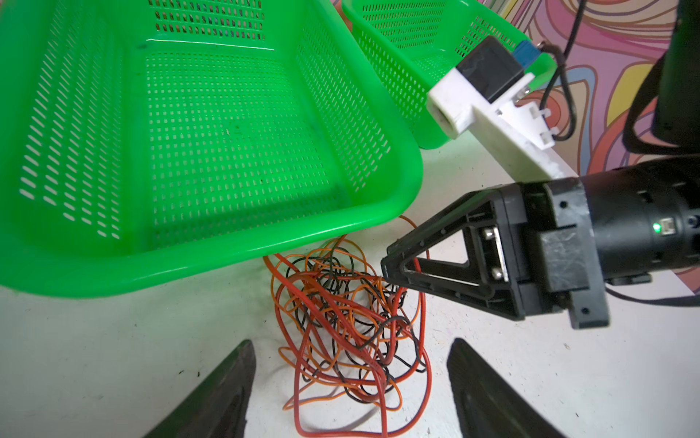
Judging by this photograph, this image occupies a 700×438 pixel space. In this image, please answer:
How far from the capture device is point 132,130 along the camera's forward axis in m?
0.244

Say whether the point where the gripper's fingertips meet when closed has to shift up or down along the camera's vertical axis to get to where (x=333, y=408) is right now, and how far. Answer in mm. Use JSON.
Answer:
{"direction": "down", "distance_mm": 88}

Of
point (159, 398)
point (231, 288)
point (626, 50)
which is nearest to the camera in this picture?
point (159, 398)

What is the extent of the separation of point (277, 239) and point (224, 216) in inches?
4.92

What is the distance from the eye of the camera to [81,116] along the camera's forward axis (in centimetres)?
18.2

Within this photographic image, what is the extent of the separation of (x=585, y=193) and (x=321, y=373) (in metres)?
0.197

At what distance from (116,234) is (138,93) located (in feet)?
0.577

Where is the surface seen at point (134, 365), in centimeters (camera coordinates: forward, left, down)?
(16.7, 14.9, 9.6)

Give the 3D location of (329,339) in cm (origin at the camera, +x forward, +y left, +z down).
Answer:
(20.8, 1.9, 9.8)

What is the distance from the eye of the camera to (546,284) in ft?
0.402

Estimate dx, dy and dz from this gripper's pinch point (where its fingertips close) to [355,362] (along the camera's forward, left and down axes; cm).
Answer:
(10.8, -0.3, 6.4)

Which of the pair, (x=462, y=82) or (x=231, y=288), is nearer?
(x=462, y=82)

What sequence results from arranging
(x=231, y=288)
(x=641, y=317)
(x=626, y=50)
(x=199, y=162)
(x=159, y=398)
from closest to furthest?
(x=159, y=398), (x=231, y=288), (x=199, y=162), (x=641, y=317), (x=626, y=50)

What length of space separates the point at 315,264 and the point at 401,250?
0.091 m

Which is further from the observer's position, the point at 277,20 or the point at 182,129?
the point at 277,20

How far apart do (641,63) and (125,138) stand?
29.44 inches

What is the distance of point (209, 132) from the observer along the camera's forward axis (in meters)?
0.274

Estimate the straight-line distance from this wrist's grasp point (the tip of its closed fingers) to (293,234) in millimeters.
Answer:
69

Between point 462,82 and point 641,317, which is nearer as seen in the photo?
point 462,82

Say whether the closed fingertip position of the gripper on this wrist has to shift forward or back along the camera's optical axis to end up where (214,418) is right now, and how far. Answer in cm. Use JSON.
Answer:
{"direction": "back", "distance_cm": 2.8}

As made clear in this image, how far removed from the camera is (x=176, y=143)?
0.836 ft

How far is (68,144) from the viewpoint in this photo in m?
0.163

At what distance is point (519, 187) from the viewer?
0.134 meters

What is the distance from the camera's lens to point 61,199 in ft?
0.474

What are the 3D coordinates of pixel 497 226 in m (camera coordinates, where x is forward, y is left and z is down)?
(0.135, -0.081, 0.006)

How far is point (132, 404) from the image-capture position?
0.519 feet

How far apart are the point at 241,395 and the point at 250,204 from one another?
18.7 cm
